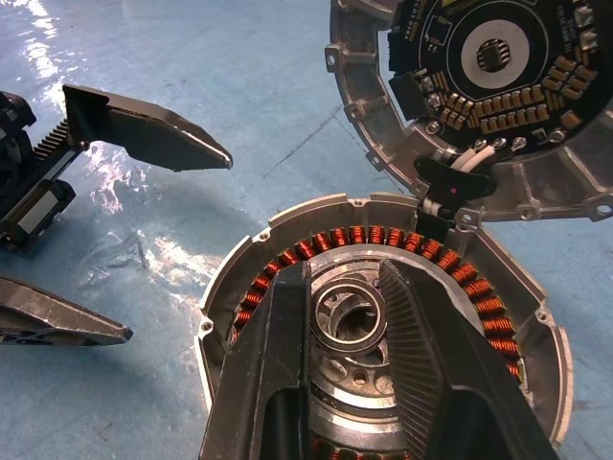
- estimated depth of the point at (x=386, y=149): 12.8 cm.
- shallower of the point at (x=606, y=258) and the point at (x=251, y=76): The point at (x=606, y=258).
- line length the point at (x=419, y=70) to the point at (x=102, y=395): 15.0 cm.
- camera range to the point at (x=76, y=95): 15.8 cm.
